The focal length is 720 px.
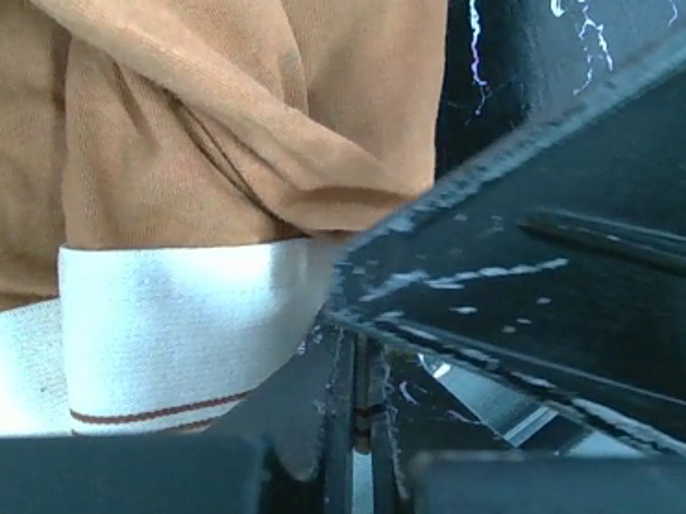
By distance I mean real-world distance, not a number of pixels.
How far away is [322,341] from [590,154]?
2.17 inches

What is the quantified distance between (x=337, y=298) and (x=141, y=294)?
3.3cm

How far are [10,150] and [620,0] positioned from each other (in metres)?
0.15

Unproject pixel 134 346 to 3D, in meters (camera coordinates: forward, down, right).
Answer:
(0.121, 0.015, -0.034)

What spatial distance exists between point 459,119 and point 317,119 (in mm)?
45

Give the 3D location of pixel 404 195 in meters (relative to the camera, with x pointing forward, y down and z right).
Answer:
(0.147, -0.013, 0.013)

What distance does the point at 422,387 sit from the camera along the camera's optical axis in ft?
0.33

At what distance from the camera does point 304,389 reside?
0.330ft

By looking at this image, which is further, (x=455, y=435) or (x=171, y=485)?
(x=455, y=435)

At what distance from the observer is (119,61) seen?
0.12 metres

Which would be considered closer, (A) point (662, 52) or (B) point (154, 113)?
(A) point (662, 52)

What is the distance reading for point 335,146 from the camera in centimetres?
13.5

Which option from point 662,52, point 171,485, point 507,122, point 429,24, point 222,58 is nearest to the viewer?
point 171,485

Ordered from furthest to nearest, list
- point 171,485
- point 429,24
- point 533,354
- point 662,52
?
point 429,24
point 533,354
point 662,52
point 171,485

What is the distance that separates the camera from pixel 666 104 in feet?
0.28

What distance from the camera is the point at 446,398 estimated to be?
0.319ft

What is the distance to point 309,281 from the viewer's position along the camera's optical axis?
136 mm

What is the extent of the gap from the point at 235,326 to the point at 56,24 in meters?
0.06

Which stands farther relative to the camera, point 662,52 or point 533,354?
point 533,354

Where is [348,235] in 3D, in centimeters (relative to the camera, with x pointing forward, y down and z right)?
(13.9, -0.4, 0.1)

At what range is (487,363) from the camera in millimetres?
105

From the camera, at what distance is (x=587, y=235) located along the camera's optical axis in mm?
93

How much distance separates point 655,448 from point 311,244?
7.0 cm
